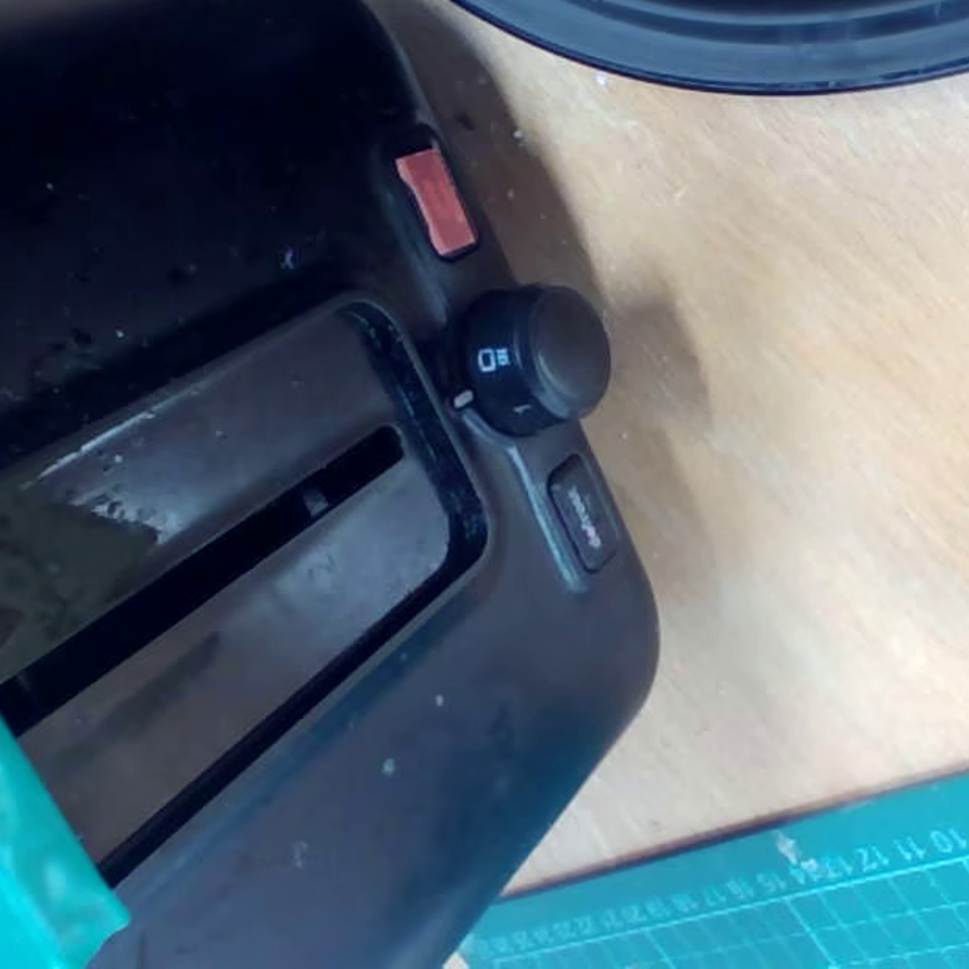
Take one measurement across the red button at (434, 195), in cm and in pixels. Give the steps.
Real size ≈ 2.6 cm
Edges: (414, 152), (462, 252)
Apparent size = √((462 − 414)² + (252 − 152)²) = 111 px
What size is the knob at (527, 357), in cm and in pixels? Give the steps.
Real size ≈ 3.7 cm
Edges: (466, 377), (606, 333)
Apparent size = √((606 − 466)² + (377 − 333)²) = 147 px
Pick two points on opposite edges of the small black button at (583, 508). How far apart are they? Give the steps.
Real size ≈ 3.0 cm
Edges: (562, 465), (609, 559)
Apparent size = √((609 − 562)² + (559 − 465)²) = 105 px
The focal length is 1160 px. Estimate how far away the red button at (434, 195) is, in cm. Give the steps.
Depth = focal length × real size ÷ apparent size = 1160 × 2.6 ÷ 111 = 27.2 cm
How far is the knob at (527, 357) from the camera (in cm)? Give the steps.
Depth = focal length × real size ÷ apparent size = 1160 × 3.7 ÷ 147 = 29.2 cm
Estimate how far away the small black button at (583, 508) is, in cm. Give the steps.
Depth = focal length × real size ÷ apparent size = 1160 × 3.0 ÷ 105 = 33.1 cm
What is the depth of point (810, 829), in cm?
38.2
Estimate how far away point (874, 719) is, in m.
0.35
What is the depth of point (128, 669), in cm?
20.6
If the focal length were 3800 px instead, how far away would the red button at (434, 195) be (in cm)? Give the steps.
Depth = focal length × real size ÷ apparent size = 3800 × 2.6 ÷ 111 = 89.0 cm
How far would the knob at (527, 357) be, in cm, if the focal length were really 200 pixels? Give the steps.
Depth = focal length × real size ÷ apparent size = 200 × 3.7 ÷ 147 = 5.0 cm
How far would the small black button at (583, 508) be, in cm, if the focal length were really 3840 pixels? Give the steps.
Depth = focal length × real size ÷ apparent size = 3840 × 3.0 ÷ 105 = 109.7 cm
